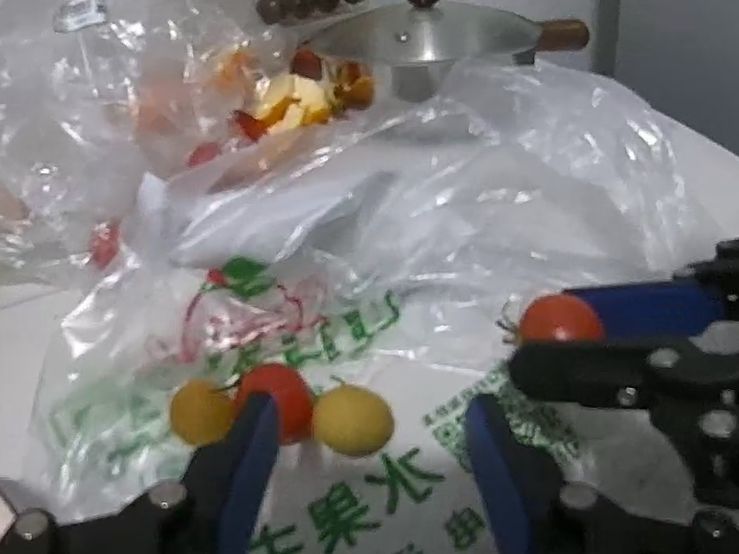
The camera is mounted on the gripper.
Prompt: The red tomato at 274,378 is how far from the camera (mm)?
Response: 161

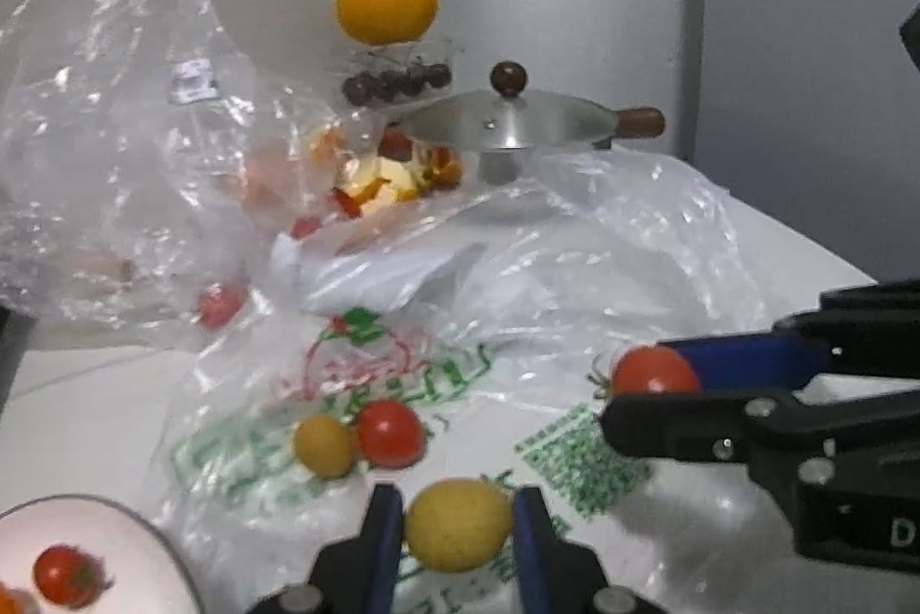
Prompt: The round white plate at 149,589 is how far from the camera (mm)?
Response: 158

